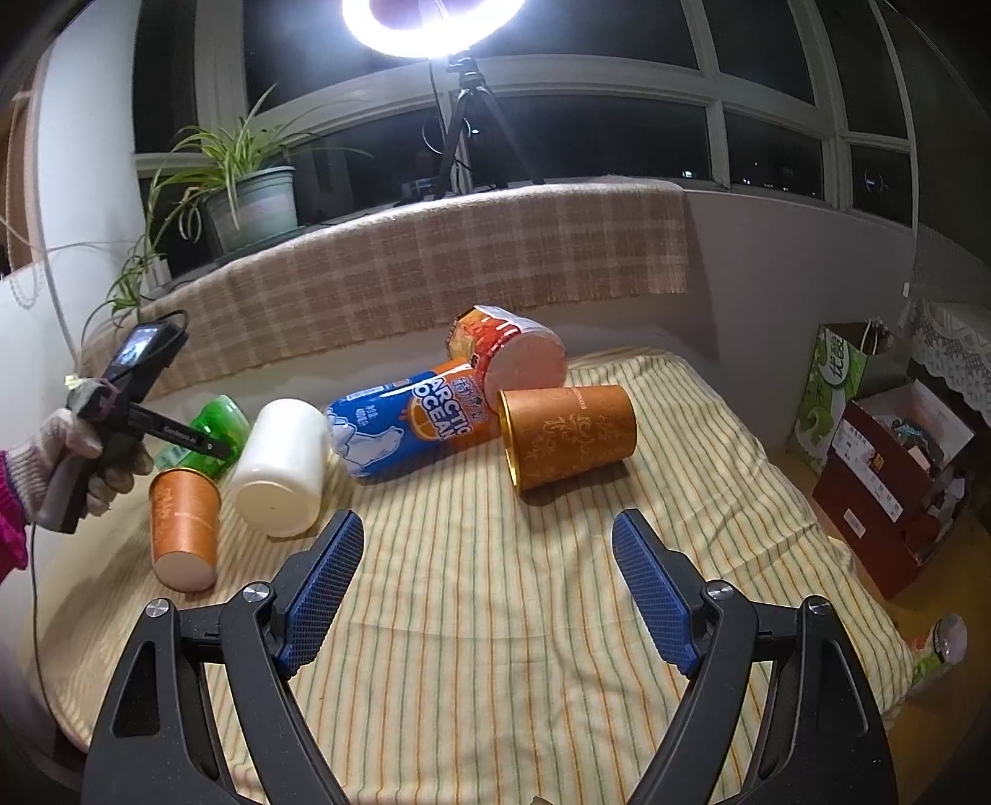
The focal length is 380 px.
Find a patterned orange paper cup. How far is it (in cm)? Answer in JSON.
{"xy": [558, 434], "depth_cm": 22.5}
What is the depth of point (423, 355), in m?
0.416
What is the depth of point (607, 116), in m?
0.866
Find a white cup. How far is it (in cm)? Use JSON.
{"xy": [277, 482], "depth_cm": 22.1}
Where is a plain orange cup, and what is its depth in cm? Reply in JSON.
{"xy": [184, 498], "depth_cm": 21.5}
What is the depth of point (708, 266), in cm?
38.2
